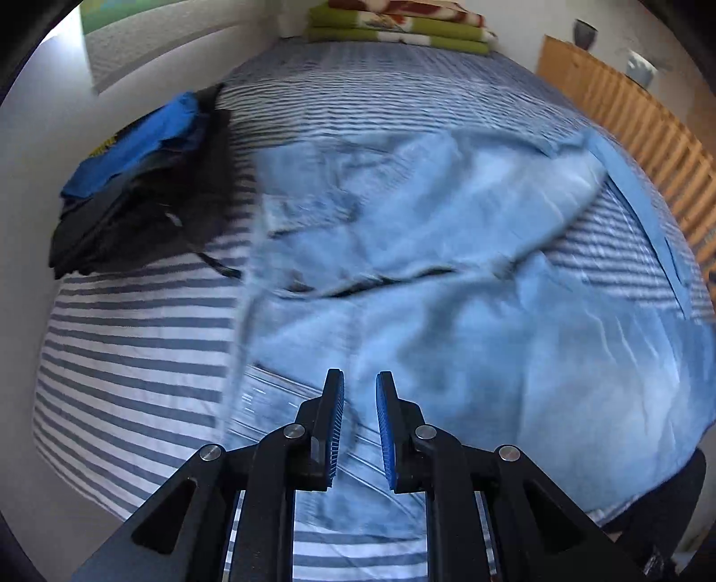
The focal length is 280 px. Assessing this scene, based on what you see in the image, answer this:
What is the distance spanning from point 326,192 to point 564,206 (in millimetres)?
291

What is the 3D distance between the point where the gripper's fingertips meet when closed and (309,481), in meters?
0.068

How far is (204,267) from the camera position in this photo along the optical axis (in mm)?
257

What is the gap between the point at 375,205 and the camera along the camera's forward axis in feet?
0.887

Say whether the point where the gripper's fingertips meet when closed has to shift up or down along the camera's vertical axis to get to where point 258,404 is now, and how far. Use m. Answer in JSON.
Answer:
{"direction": "down", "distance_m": 0.044}

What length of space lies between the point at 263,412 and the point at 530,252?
0.283 meters

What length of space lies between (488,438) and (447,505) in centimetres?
15.6

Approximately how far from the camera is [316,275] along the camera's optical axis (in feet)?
0.774

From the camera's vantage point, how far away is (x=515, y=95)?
488mm

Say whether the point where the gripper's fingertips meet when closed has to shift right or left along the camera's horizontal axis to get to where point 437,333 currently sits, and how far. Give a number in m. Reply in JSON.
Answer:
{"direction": "right", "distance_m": 0.063}

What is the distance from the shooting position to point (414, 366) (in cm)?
20.2

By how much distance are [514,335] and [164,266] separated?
1.213 ft

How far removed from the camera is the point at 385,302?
0.737 ft

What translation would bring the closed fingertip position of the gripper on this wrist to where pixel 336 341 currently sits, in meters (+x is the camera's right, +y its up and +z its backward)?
(-0.017, 0.006, -0.084)

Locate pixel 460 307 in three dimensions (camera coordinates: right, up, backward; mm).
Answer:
(85, -2, -220)

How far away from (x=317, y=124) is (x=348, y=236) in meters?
0.262

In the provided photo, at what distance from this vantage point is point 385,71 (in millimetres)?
534

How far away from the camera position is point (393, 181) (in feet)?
0.928

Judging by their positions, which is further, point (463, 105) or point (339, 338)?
point (463, 105)

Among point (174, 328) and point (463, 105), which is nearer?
point (174, 328)

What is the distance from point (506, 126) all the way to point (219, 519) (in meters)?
0.604

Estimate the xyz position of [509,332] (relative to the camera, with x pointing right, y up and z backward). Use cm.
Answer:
(12.6, -2.3, -20.7)

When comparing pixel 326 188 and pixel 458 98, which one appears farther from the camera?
pixel 458 98

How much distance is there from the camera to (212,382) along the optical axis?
207mm

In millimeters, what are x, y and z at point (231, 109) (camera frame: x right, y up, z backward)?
(-276, 424, -441)
